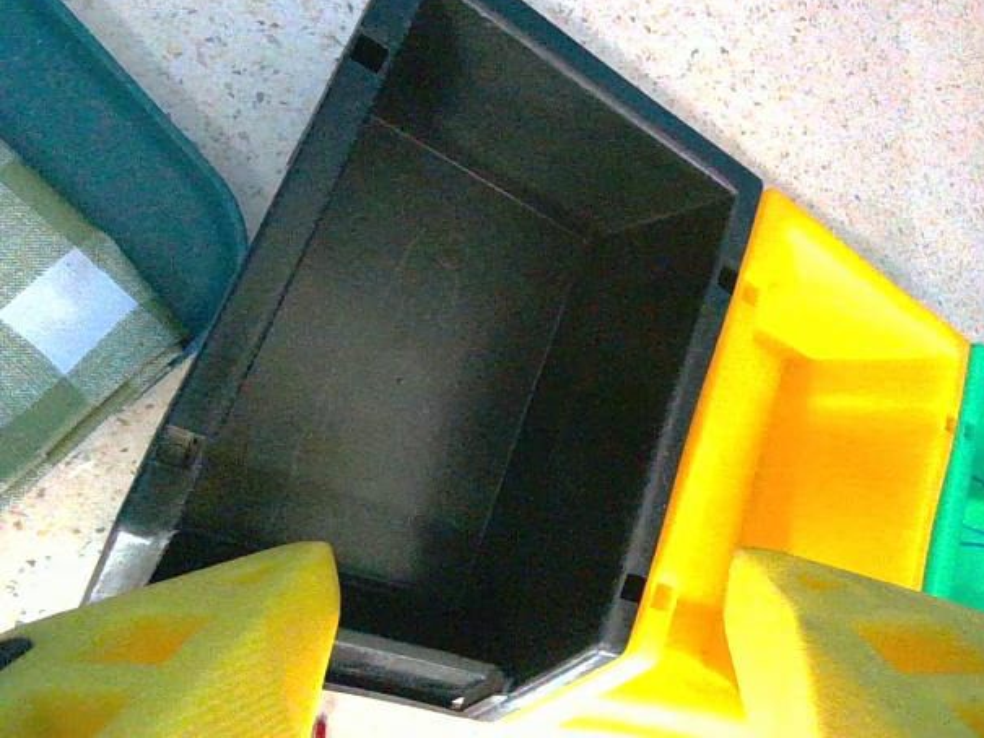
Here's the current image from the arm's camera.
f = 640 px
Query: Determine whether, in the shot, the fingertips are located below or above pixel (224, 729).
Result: The fingertips appear above pixel (224, 729) in the shot.
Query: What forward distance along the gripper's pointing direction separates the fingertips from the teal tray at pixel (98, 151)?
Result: It's 4.3 inches.
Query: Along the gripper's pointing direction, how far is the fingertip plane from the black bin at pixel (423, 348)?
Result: Around 4.9 inches to go.
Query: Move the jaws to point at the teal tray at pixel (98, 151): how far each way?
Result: 4.7 inches left and 1.7 inches up, then it's aligned.
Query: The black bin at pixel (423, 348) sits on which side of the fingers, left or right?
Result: For the black bin at pixel (423, 348), it's left.
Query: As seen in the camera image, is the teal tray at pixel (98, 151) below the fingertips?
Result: No.
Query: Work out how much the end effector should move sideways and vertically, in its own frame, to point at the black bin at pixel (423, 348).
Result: The sideways and vertical offset from the gripper's axis to the black bin at pixel (423, 348) is 1.4 inches left and 1.0 inches down.
